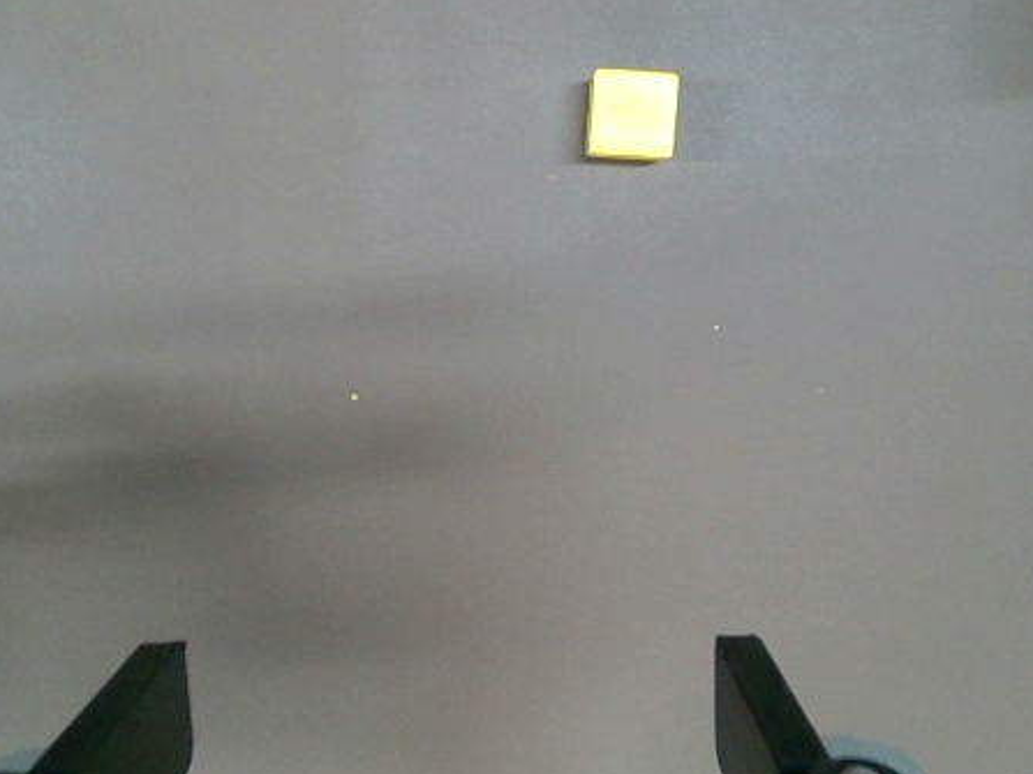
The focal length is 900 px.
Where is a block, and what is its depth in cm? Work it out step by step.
Location: (632, 116)
Edges: (584, 113), (677, 118)
Apparent size = sqrt((677 - 584)**2 + (118 - 113)**2) = 93 px
True size ~ 5.5 cm
Depth = focal length * true size / apparent size = 900 * 5.5 / 93 = 53.2 cm
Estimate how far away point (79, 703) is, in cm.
65.1
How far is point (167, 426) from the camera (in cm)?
61.5
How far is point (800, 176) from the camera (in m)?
0.573
